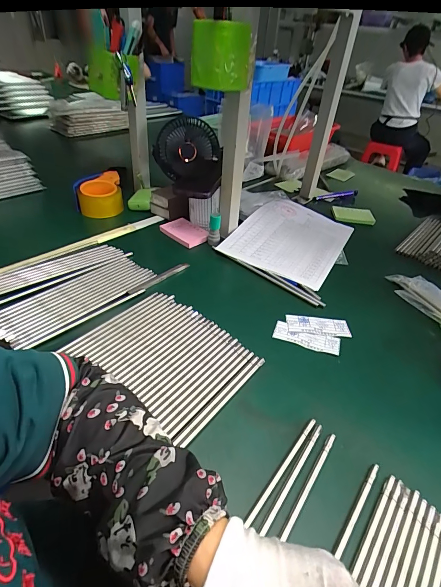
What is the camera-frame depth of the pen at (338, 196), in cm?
94.1
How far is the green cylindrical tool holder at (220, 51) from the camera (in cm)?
51.3
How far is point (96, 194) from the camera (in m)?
0.76
